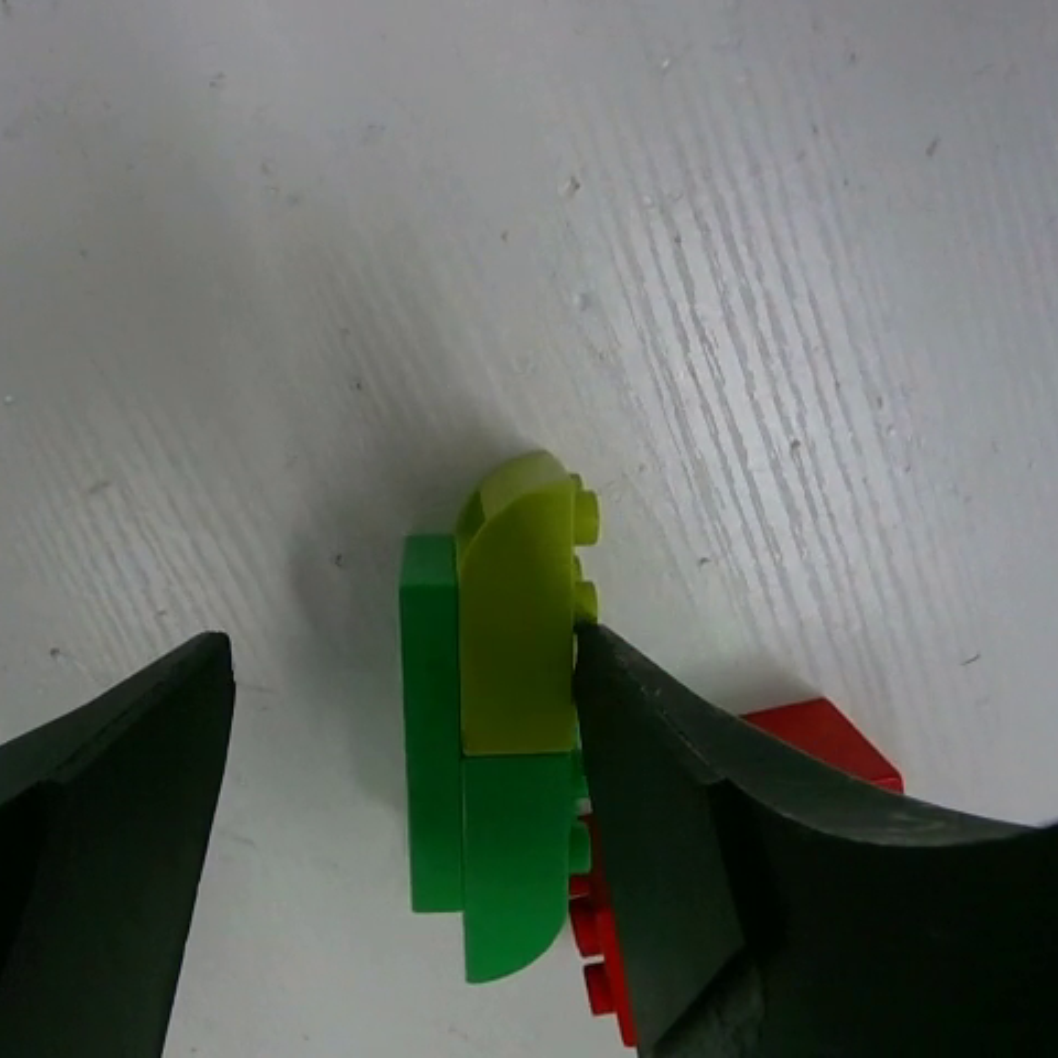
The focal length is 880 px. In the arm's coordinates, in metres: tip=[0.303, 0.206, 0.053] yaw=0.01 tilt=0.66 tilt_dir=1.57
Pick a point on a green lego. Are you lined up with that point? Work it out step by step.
Green lego: at (426, 563)
Spot straight below the gripper: (403, 647)
Error right in the image ~ 0.004 m
Error up in the image ~ 0.012 m
Image right, in the arm's axes = (cos(yaw), sin(yaw)) = (cos(0.01), sin(0.01)) = (1.000, 0.010)
Image up, in the arm's axes = (-sin(yaw), cos(yaw)) = (-0.010, 1.000)
Move = error right * image right + error up * image up = 0.004 * (1.000, 0.010) + 0.012 * (-0.010, 1.000) = (0.004, 0.012) m
Target = tip + move = (0.303, 0.206) + (0.004, 0.012) = (0.307, 0.218) m
Distance to move = sqrt(0.004**2 + 0.012**2) = 0.013 m
Lined up (within 0.02 m)? 0.013 < 0.02, so yes
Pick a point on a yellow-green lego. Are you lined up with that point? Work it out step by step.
Yellow-green lego: at (525, 523)
Spot straight below the gripper: (403, 647)
Error right in the image ~ 0.020 m
Error up in the image ~ 0.022 m
Image right, in the arm's axes = (cos(yaw), sin(yaw)) = (cos(0.01), sin(0.01)) = (1.000, 0.010)
Image up, in the arm's axes = (-sin(yaw), cos(yaw)) = (-0.010, 1.000)
Move = error right * image right + error up * image up = 0.020 * (1.000, 0.010) + 0.022 * (-0.010, 1.000) = (0.020, 0.022) m
Target = tip + move = (0.303, 0.206) + (0.020, 0.022) = (0.323, 0.228) m
Distance to move = sqrt(0.020**2 + 0.022**2) = 0.030 m
Lined up (within 0.02 m)? 0.030 >= 0.02, so no
